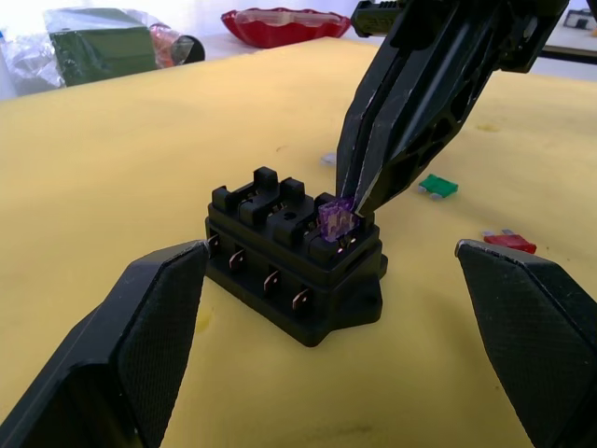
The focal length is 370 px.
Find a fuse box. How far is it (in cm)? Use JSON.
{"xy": [294, 271], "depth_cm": 12.9}
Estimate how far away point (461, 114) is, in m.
0.11
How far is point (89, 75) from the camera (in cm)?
43.9
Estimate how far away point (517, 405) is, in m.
0.07
